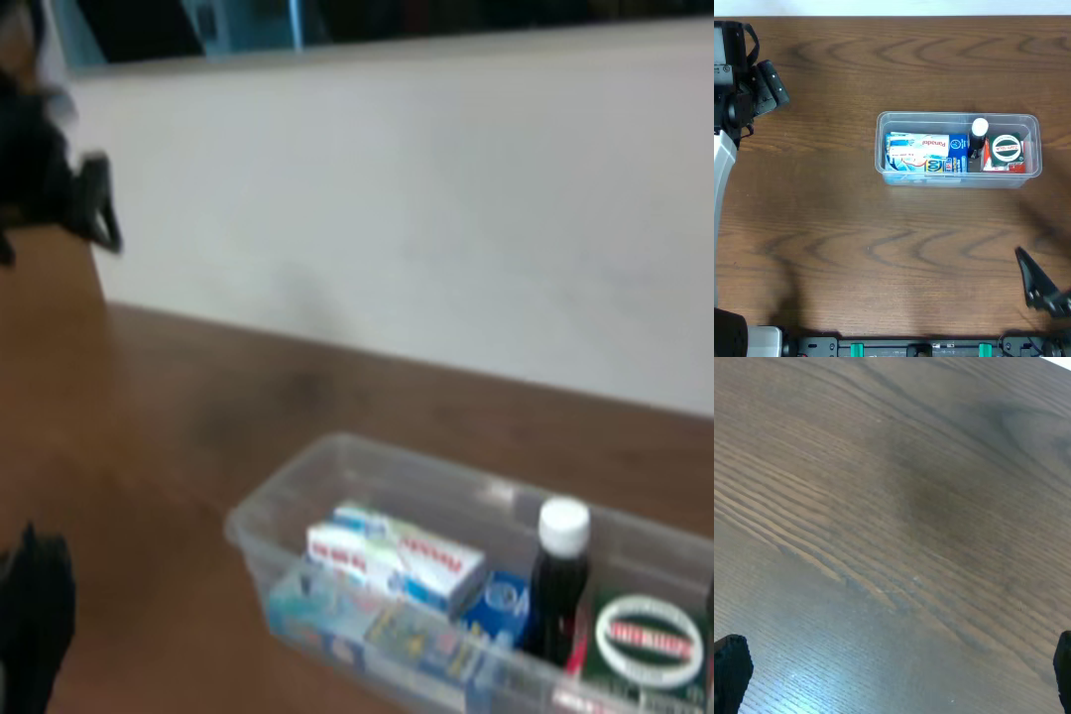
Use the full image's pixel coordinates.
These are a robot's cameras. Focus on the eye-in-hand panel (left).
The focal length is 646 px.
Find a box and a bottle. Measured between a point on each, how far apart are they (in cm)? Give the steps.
Box: at (391, 555), depth ~ 44.3 cm
Bottle: at (560, 575), depth ~ 38.8 cm
Difference across the image ~ 10.2 cm
Depth difference = 44.3 - 38.8 = 5.5 cm
Distance = sqrt(difference across the image**2 + depth difference**2) = sqrt(10.2**2 + 5.5**2) = 11.6 cm
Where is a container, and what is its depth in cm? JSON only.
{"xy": [282, 500], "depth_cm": 47.4}
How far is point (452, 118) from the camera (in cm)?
67.8
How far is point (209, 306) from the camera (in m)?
1.00
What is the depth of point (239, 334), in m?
0.96
